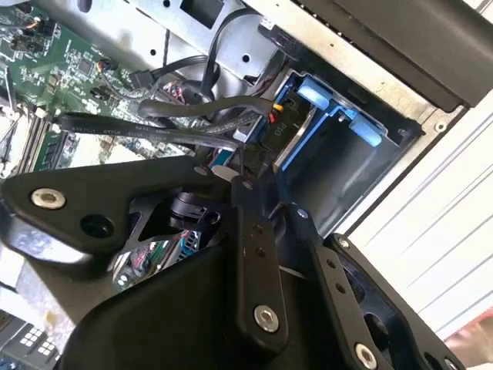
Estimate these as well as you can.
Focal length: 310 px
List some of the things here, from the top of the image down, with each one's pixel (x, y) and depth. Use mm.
black sleeved cable: [172, 67]; 272 mm
green circuit board: [58, 78]; 302 mm
black power connector: [139, 79]; 266 mm
black sleeved cable: [206, 85]; 217 mm

